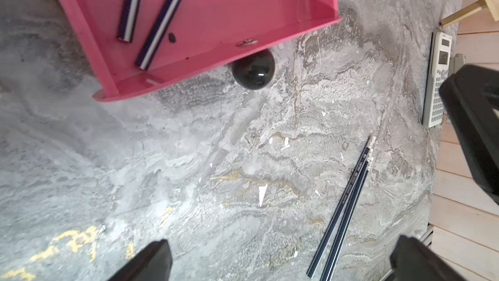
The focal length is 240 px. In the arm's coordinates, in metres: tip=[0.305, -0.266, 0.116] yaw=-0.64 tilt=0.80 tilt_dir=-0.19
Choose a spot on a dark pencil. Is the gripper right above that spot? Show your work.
Dark pencil: at (371, 139)
Spot straight below the gripper: (185, 172)
Gap right in the picture ≈ 0.254 m
Gap up in the picture ≈ -0.023 m, ignoring height (the point only appears above the landing spot because of the viewpoint)
Picture right, in the arm's axes = (cos(yaw), sin(yaw)) = (cos(-0.64), sin(-0.64)) = (0.802, -0.597)
Picture up, in the arm's axes = (-sin(yaw), cos(yaw)) = (0.597, 0.802)
Move = gap right · picture right + gap up · picture up = 0.254 · (0.802, -0.597) + (-0.023) · (0.597, 0.802) = (0.190, -0.170) m
Goal = tip + move = (0.305, -0.266) + (0.190, -0.170) = (0.495, -0.436) m
Length of the move = √(0.190² + (-0.170)²) = 0.255 m
Lined up (within 0.02 m)? 0.255 ≥ 0.02, so no
